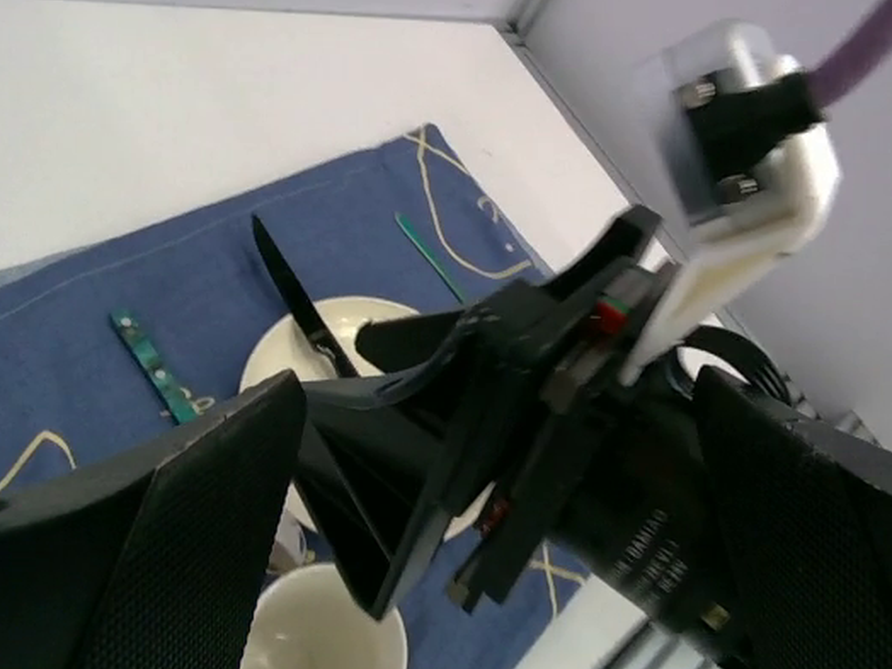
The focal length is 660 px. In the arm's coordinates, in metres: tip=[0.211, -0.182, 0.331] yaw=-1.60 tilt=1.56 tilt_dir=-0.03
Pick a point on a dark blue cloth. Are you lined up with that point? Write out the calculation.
Dark blue cloth: pixel (43, 363)
Where the gripper would land if lowered straight down: (494, 382)
Gap right in the image ≈ -0.150 m
Gap up in the image ≈ 0.145 m
Image right, in the arm's axes = (cos(yaw), sin(yaw)) = (cos(-1.60), sin(-1.60)) = (-0.029, -1.000)
Image up, in the arm's axes = (-sin(yaw), cos(yaw)) = (1.000, -0.029)
Move = gap right × image right + gap up × image up = -0.150 × (-0.029, -1.000) + 0.145 × (1.000, -0.029) = (0.149, 0.146) m
Goal = tip + move = (0.211, -0.182) + (0.149, 0.146) = (0.360, -0.036) m
Distance to move = √(0.149² + 0.146²) = 0.209 m
Lined up (within 0.02 m)? 0.209 ≥ 0.02, so no
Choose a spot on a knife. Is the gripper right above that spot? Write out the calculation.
Knife: pixel (300, 307)
Where the gripper would land if lowered straight down: (494, 382)
Gap right in the image ≈ -0.011 m
Gap up in the image ≈ 0.228 m
Image right, in the arm's axes = (cos(yaw), sin(yaw)) = (cos(-1.60), sin(-1.60)) = (-0.029, -1.000)
Image up, in the arm's axes = (-sin(yaw), cos(yaw)) = (1.000, -0.029)
Move = gap right × image right + gap up × image up = -0.011 × (-0.029, -1.000) + 0.228 × (1.000, -0.029) = (0.228, 0.004) m
Goal = tip + move = (0.211, -0.182) + (0.228, 0.004) = (0.439, -0.178) m
Distance to move = √(0.228² + 0.004²) = 0.228 m
Lined up (within 0.02 m)? 0.228 ≥ 0.02, so no
